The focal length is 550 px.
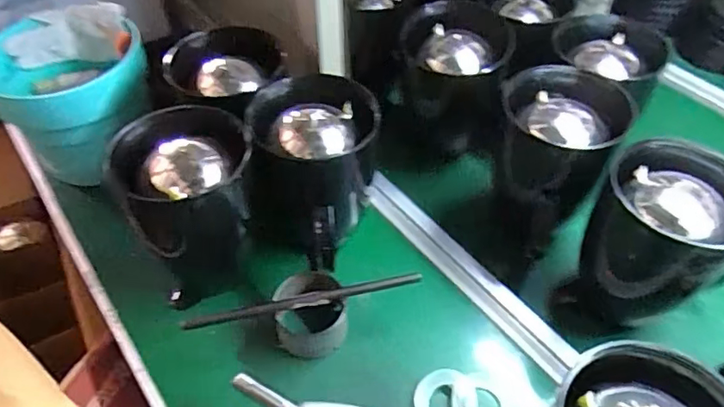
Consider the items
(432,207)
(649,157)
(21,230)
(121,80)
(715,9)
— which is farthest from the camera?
(21,230)

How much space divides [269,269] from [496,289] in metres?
0.26

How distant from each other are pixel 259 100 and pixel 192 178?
0.343 feet

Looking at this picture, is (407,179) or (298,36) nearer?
(407,179)

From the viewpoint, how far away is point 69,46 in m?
0.74

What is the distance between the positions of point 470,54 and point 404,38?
105 millimetres

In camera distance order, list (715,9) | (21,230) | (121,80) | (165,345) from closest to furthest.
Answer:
(165,345)
(121,80)
(715,9)
(21,230)

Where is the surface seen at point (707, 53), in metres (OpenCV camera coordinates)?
(0.576, -0.250, 0.913)

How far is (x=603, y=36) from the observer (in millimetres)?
669

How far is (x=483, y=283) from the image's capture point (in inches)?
24.92

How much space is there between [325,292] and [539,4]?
1.618 feet

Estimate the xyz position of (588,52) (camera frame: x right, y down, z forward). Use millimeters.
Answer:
(272, -182, 658)

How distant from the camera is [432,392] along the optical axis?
54.2cm

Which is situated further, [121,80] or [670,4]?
[670,4]

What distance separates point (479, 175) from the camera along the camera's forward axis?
74.7 centimetres

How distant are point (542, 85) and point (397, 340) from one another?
327mm

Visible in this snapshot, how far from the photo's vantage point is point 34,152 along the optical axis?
2.356 feet

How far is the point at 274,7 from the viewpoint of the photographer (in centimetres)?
85.8

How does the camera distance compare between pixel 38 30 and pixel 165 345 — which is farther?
pixel 38 30

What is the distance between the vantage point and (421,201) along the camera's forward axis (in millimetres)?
759

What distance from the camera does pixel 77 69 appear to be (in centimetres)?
74.9

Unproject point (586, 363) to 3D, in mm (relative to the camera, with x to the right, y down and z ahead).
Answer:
(156, 111, 379)

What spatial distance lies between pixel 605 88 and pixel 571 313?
0.26 metres
